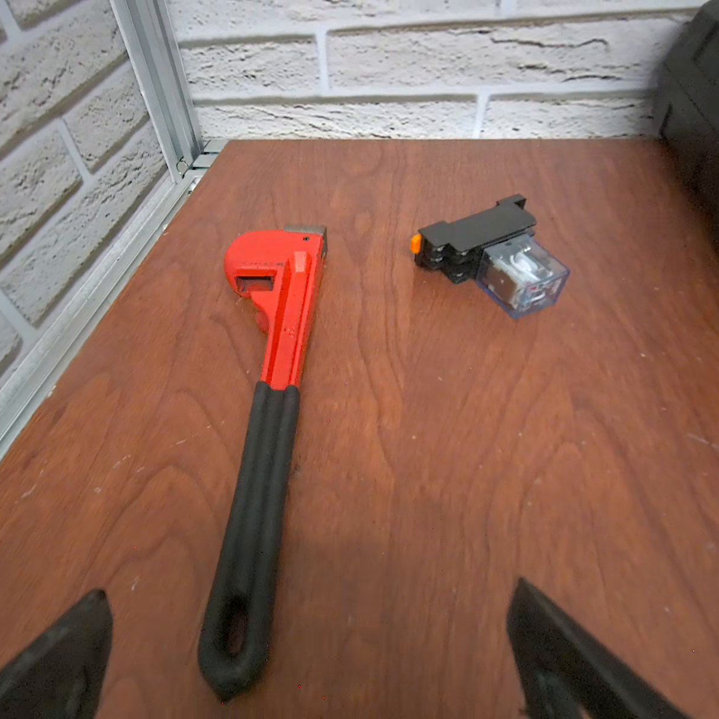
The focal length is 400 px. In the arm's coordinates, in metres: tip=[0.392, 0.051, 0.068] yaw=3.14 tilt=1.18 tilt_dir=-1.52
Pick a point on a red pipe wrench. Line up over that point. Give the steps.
Red pipe wrench: at (272, 263)
Going straight down, the gripper lands at: (332, 652)
Gap right in the picture ≈ -0.026 m
Gap up in the picture ≈ 0.177 m
Picture right, in the arm's axes = (cos(yaw), sin(yaw)) = (cos(3.14), sin(3.14)) = (-1.000, 0.002)
Picture up, in the arm's axes = (-sin(yaw), cos(yaw)) = (-0.002, -1.000)
Move = gap right * picture right + gap up * picture up = -0.026 * (-1.000, 0.002) + 0.177 * (-0.002, -1.000) = (0.026, -0.177) m
New position = tip + move = (0.392, 0.051) + (0.026, -0.177) = (0.418, -0.126) m
Length of the move = sqrt(0.026^2 + (-0.177)^2) = 0.179 m
Lined up before moving (within 0.02 m)? 0.179 >= 0.02, so no
